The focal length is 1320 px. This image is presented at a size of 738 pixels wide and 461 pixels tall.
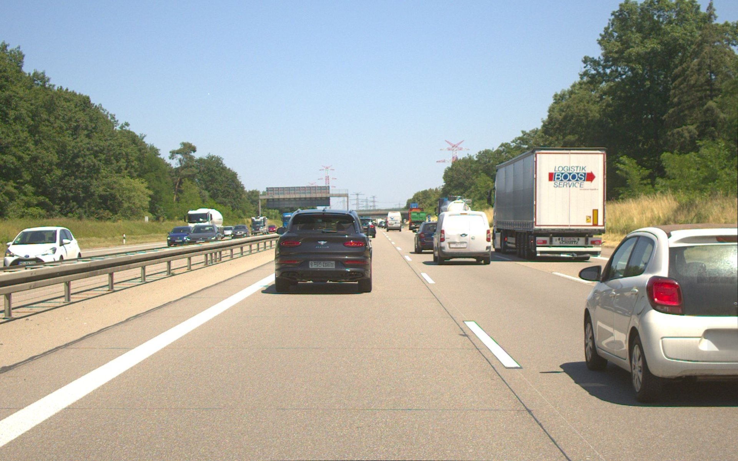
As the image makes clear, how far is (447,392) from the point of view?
1153 centimetres

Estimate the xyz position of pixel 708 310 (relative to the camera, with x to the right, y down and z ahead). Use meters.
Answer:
(2.40, 0.59, 9.24)

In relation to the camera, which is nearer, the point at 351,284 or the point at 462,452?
the point at 462,452

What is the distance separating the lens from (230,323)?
62.3 feet

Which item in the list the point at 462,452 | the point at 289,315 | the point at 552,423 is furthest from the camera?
the point at 289,315

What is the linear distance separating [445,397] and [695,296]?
267 cm

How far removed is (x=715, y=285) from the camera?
9.63 m

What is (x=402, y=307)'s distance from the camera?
22302 mm

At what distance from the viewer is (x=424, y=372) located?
43.1 ft

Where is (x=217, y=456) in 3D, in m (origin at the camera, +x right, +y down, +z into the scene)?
(-0.95, 1.47, 8.44)

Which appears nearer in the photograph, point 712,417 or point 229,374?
point 712,417

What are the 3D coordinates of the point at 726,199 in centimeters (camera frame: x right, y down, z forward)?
(1865, -138, 6825)

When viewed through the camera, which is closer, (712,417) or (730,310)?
(730,310)

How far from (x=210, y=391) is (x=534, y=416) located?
3.04 m

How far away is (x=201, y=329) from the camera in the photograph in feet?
59.6

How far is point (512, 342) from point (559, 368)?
2.77m

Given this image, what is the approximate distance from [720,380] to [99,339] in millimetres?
9509

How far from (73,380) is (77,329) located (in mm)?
5793

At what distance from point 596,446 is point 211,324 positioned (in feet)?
35.3

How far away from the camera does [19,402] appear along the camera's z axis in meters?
10.9

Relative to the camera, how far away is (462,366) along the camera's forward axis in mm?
13780

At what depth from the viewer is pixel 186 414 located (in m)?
10.3

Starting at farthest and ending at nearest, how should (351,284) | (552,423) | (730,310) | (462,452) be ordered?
1. (351,284)
2. (552,423)
3. (730,310)
4. (462,452)
